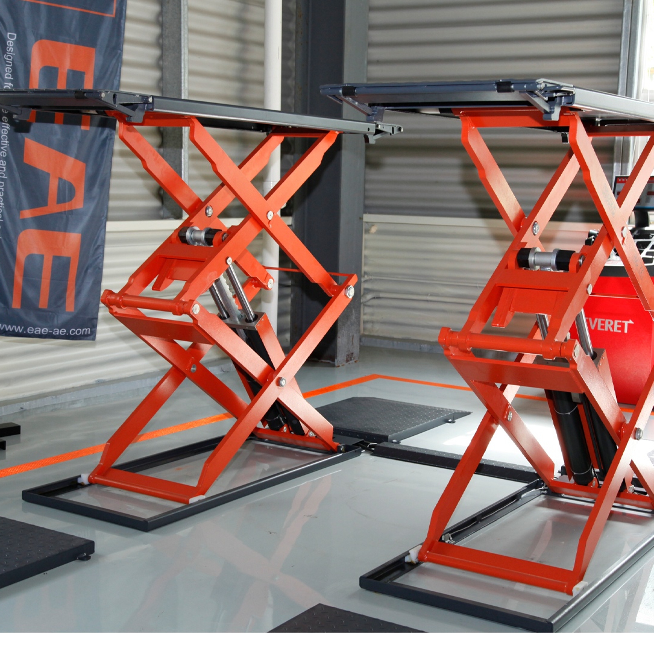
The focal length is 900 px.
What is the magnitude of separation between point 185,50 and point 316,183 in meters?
1.56

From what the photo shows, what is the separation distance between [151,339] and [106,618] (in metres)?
1.66

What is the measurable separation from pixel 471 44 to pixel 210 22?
2.46 metres

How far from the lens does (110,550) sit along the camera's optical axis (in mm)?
3676

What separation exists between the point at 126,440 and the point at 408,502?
1.42 metres

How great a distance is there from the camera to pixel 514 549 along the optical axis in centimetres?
376

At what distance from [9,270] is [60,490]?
4.65 ft

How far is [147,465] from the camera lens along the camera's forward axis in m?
4.76

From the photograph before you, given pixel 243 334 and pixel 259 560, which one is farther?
pixel 243 334

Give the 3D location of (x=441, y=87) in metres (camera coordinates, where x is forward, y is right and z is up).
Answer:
(3.05, 0.39, 0.82)

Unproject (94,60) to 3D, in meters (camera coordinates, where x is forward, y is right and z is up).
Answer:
(5.29, -1.36, 1.56)

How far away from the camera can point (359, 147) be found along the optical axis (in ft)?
25.0

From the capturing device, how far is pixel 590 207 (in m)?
7.64

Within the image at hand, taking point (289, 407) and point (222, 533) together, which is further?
point (289, 407)

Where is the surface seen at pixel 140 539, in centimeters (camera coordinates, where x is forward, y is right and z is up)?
(381, -78, -89)

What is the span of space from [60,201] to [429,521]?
110 inches

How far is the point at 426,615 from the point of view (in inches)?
124

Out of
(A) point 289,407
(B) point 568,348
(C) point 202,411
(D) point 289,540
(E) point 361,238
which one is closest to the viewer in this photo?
(B) point 568,348

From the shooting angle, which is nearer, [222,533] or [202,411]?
[222,533]

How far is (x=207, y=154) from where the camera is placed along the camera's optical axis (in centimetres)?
400

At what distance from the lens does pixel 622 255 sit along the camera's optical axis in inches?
140

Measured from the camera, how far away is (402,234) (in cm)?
868

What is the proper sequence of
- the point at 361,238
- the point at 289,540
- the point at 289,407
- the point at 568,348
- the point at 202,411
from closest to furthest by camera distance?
the point at 568,348 < the point at 289,540 < the point at 289,407 < the point at 202,411 < the point at 361,238
